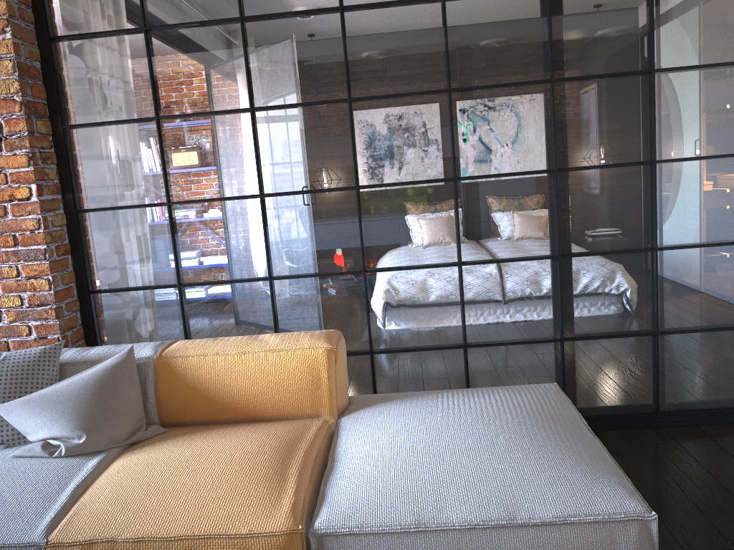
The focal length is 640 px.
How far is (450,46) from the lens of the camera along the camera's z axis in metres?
2.68

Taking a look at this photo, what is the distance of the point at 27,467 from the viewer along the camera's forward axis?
1990 mm

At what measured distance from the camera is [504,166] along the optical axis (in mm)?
2745

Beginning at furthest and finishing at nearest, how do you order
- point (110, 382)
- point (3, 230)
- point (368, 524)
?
point (3, 230), point (110, 382), point (368, 524)

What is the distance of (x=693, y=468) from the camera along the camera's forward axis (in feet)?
8.17

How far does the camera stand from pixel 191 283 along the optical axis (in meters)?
2.90

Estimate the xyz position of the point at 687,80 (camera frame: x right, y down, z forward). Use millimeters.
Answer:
(1337, -828, 2648)

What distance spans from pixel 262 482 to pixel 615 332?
1769 mm

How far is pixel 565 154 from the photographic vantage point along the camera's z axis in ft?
8.93

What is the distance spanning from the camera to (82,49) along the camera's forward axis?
276 cm

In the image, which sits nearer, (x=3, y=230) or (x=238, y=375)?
(x=238, y=375)

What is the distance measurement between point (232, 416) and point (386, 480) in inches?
31.7

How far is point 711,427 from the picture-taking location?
2.83 meters

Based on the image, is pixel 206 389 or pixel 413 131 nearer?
pixel 206 389

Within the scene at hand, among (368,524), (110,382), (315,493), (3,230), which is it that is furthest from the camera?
(3,230)

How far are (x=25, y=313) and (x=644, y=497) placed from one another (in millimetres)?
2611

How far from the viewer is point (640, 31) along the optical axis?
8.62 ft

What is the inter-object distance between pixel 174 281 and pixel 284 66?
42.5 inches

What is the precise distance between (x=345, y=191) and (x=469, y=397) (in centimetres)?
105

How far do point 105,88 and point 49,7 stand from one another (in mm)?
407

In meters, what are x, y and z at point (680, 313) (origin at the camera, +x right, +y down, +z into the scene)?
(1.38, 0.15, 2.80)

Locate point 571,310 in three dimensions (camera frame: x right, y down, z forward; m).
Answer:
(0.91, 0.14, 2.83)

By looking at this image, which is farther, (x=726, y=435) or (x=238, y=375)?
(x=726, y=435)
